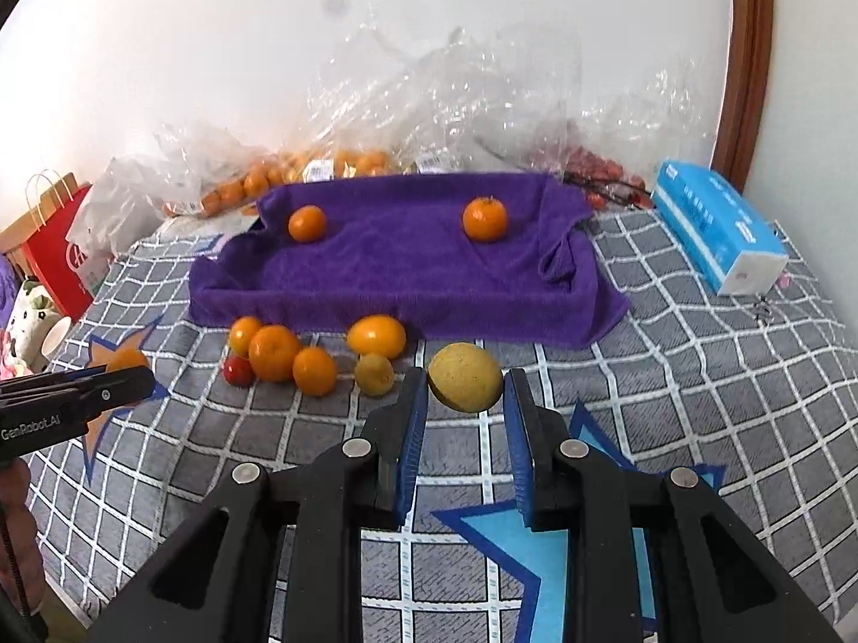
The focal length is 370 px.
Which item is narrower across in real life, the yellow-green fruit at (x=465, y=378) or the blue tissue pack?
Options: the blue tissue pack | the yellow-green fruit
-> the yellow-green fruit
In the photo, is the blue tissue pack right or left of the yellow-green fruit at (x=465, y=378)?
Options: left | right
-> right
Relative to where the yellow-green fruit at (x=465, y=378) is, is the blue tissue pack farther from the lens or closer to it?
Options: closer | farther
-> farther
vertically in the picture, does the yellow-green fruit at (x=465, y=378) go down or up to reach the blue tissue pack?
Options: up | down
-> up
